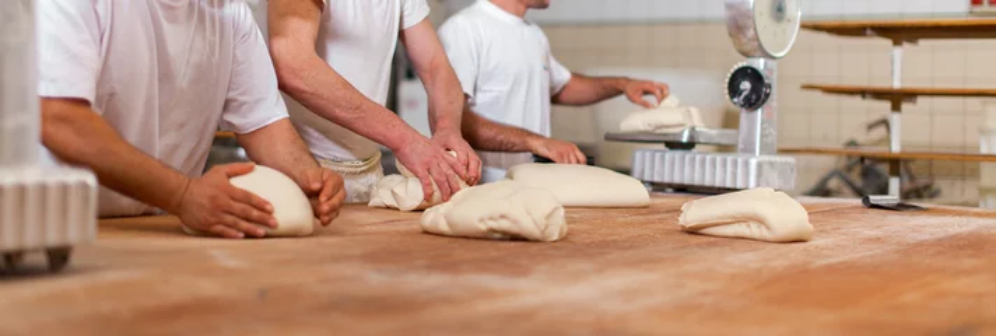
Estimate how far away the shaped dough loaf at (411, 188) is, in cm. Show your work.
Edges: (383, 177), (468, 187)
Real size ≈ 17.0 cm
Size in the image = √((468 - 383)² + (187 - 177)²) = 86 px
Focal length ≈ 1080 px
Distance = focal length × real size / size in the image = 1080 × 17.0 / 86 = 213.5 cm
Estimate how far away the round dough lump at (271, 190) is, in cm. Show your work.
Edges: (255, 165), (303, 236)
Real size ≈ 12.3 cm
Size in the image = √((303 - 255)² + (236 - 165)²) = 86 px
Distance = focal length × real size / size in the image = 1080 × 12.3 / 86 = 154.5 cm
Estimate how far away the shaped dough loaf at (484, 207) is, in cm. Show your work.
Edges: (420, 217), (567, 225)
Real size ≈ 22.0 cm
Size in the image = √((567 - 420)² + (225 - 217)²) = 147 px
Distance = focal length × real size / size in the image = 1080 × 22.0 / 147 = 161.6 cm
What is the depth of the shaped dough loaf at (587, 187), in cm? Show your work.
Edges: (512, 180), (643, 185)
Real size ≈ 29.1 cm
Size in the image = √((643 - 512)² + (185 - 180)²) = 131 px
Distance = focal length × real size / size in the image = 1080 × 29.1 / 131 = 239.9 cm
